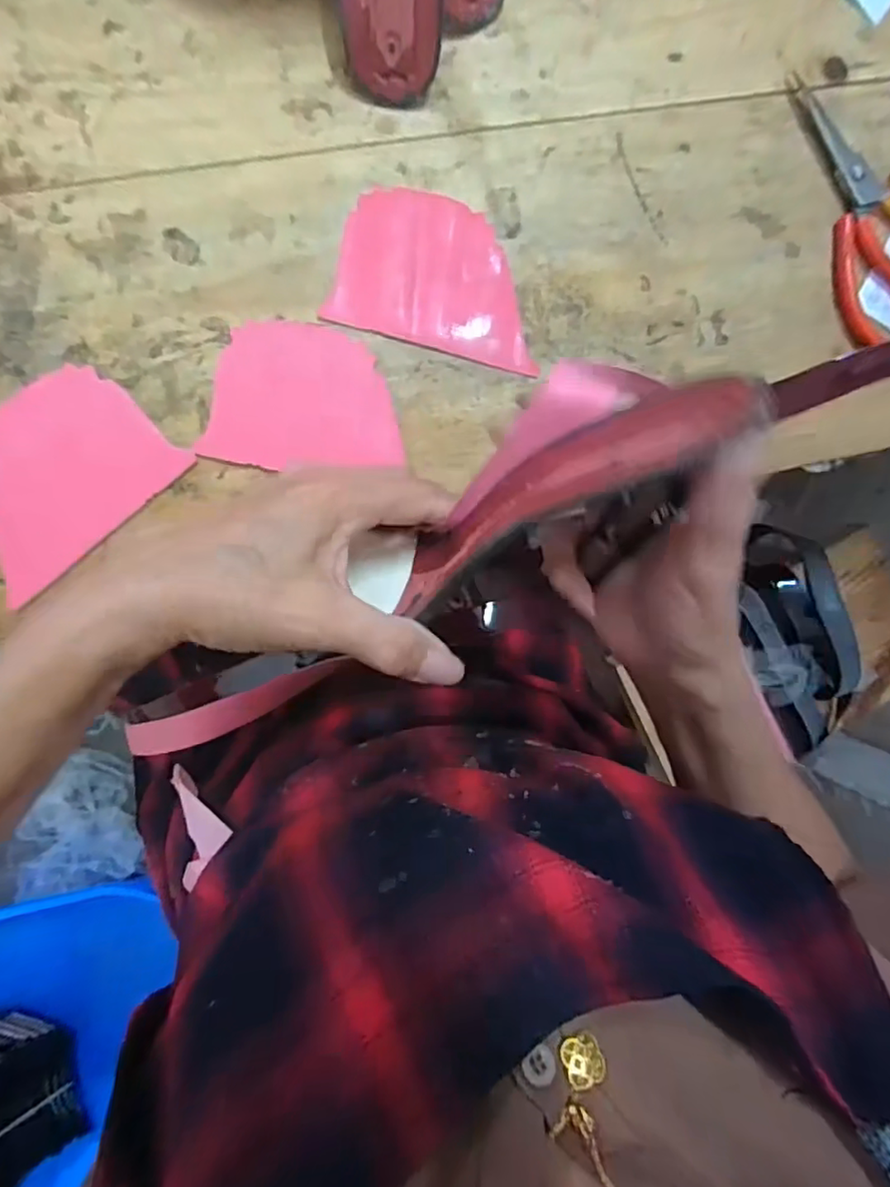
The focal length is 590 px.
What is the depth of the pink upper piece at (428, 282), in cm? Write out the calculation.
Opposite edges: (320, 310), (537, 372)
Real span ≈ 14.0 cm
Span in the image = sqrt((537 - 320)^2 + (372 - 310)^2) = 226 px
Depth = focal length * real span / span in the image = 590 * 14.0 / 226 = 36.5 cm
